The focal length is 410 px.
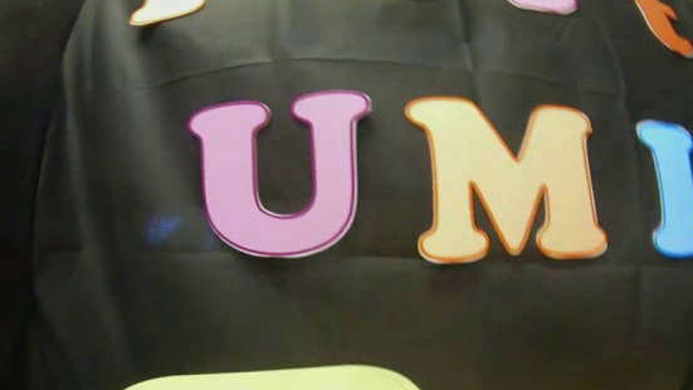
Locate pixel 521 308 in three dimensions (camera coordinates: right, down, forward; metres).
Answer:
(0.303, 0.201, 0.613)

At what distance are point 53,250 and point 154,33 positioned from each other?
1.746 feet

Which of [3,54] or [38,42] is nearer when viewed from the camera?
[3,54]

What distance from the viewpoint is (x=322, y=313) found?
2.060ft

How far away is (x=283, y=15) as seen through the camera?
2.248 ft

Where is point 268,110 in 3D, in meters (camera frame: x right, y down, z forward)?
(-0.126, -0.167, 0.660)

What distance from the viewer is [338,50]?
0.67 m

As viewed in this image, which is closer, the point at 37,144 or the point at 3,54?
the point at 3,54

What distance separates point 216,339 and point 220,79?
0.53 metres

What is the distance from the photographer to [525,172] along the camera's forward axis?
0.63m

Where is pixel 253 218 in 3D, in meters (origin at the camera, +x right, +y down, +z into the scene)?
(-0.152, 0.041, 0.646)

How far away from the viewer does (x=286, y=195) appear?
0.65m

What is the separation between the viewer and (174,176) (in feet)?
2.17

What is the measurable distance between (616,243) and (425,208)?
1.225 ft

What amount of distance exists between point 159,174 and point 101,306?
316 mm

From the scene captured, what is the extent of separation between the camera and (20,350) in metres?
0.51

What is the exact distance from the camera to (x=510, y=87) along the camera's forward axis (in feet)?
2.16

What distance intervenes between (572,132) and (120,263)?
86.7cm

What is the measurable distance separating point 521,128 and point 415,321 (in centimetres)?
41.5

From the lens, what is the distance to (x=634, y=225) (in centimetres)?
61.5
